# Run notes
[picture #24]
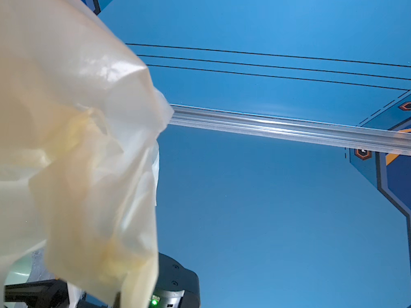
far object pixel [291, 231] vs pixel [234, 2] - pixel [291, 231]
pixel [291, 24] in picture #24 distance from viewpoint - 55.9 centimetres
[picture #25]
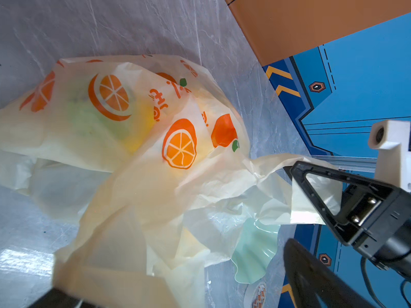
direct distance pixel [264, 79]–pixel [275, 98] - 8.8 centimetres
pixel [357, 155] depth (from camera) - 78.0 centimetres
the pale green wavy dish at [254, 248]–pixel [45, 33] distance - 61.4 centimetres
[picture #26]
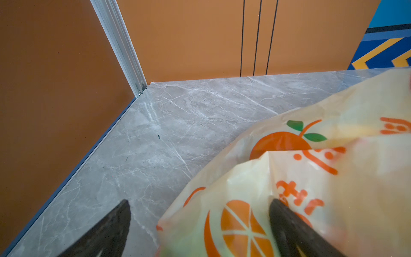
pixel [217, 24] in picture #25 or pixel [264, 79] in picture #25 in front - pixel [217, 24] in picture #25
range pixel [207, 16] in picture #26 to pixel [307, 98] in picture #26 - 29.7 centimetres
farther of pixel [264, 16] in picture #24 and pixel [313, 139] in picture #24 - pixel [313, 139] in picture #24
